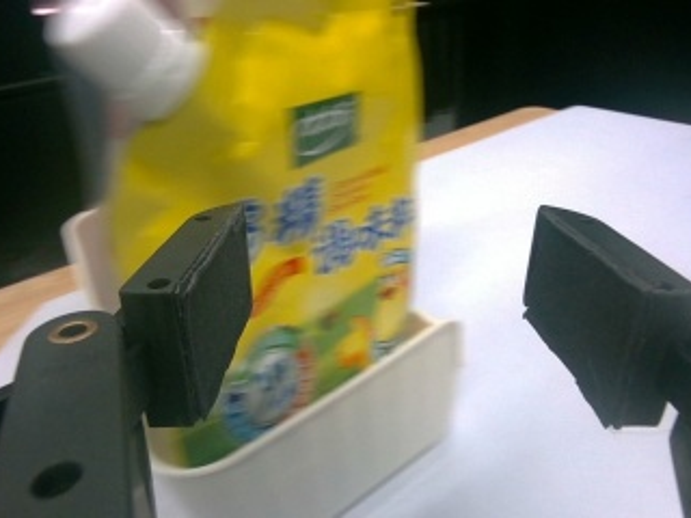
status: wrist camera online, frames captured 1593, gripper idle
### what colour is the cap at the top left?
the cap is white.

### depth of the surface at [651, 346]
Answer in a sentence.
The camera is separated from the surface at [651, 346] by 72 millimetres.

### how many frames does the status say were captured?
1593 frames

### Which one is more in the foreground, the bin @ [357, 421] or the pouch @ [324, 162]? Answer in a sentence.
Comparing how far the bin @ [357, 421] and the pouch @ [324, 162] are from the camera, the nearer is the pouch.

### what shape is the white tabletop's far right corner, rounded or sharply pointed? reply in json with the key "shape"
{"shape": "rounded"}

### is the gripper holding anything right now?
no, its jaws are open and it doesn't seem to be holding anything.

